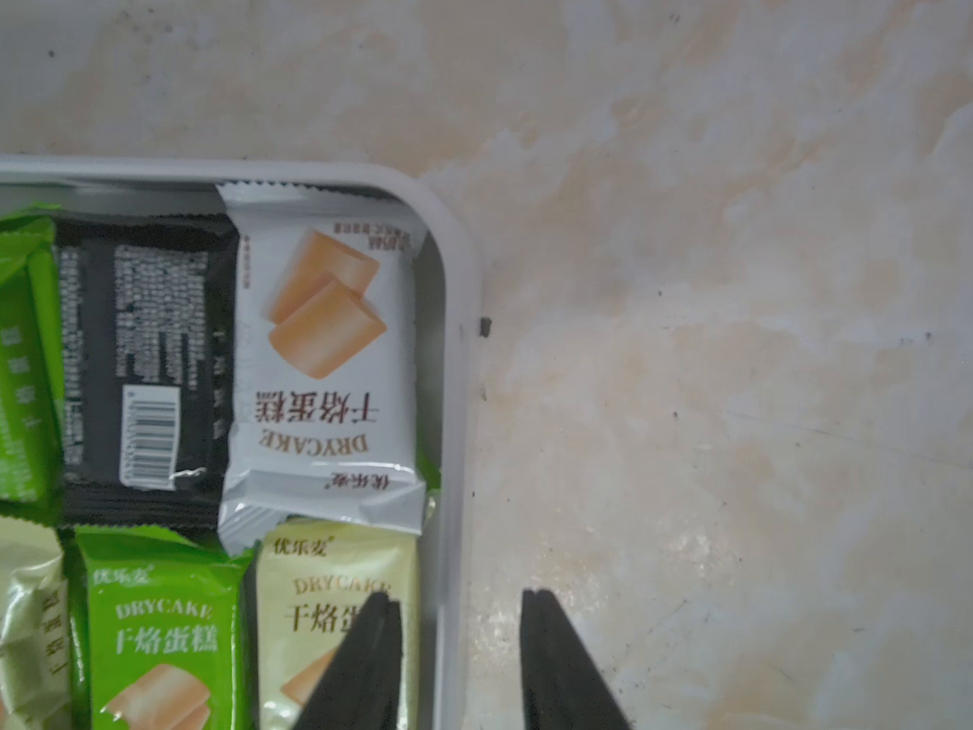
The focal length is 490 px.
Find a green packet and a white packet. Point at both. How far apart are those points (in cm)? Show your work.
Green packet: at (168, 626), depth ≈ 13.3 cm
White packet: at (322, 440), depth ≈ 13.0 cm
Gap in the image plane ≈ 6.5 cm
Depth gap = 13.3 - 13.0 = 0.3 cm
Total distance = sqrt(gap in the image plane^2 + depth gap^2) = sqrt(6.5^2 + 0.3^2) = 6.5 cm
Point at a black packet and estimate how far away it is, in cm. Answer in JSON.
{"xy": [149, 272], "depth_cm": 12.4}
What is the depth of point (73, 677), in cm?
13.7
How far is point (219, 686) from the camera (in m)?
0.133
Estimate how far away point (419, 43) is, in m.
0.140
